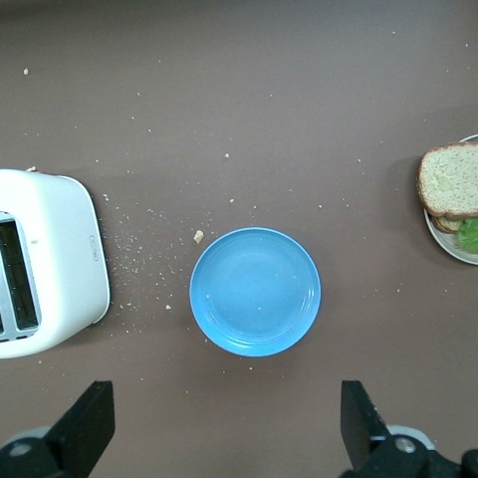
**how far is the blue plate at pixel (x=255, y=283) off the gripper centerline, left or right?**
1.3 cm to the right

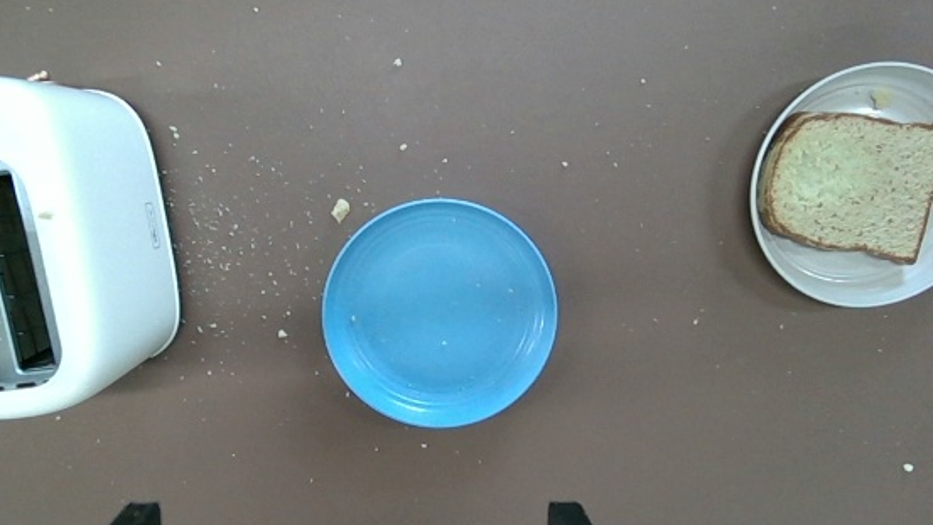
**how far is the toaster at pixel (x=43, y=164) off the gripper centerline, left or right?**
21.0 cm to the left

